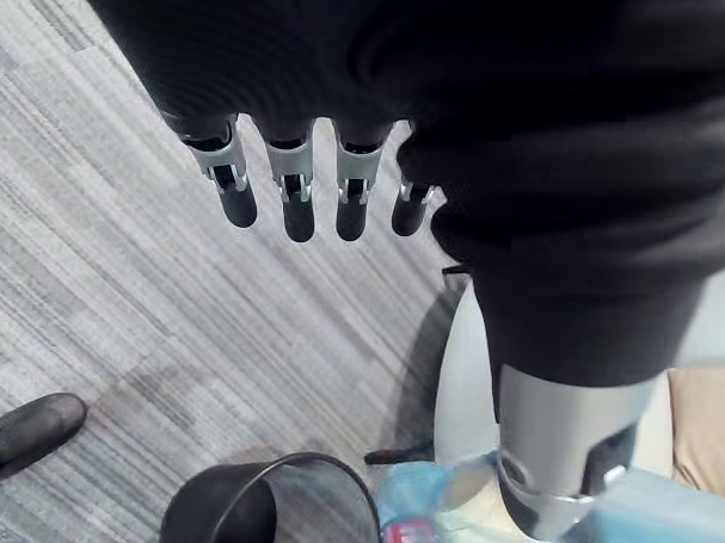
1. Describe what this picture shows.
A black and silver robot hand hangs over a grey striped floor, with a dark open container and some light blue and white items near the bottom.
2. Tell me whether the spot at (x=669, y=415) is closer to the camera than the spot at (x=209, y=440). Answer in JSON.
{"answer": false}
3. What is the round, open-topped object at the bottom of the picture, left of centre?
A dark bin
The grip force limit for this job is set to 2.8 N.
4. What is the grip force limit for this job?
The grip force limit is 2.8 N.
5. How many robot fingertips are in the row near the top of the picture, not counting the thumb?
There are four fingertips in the row.
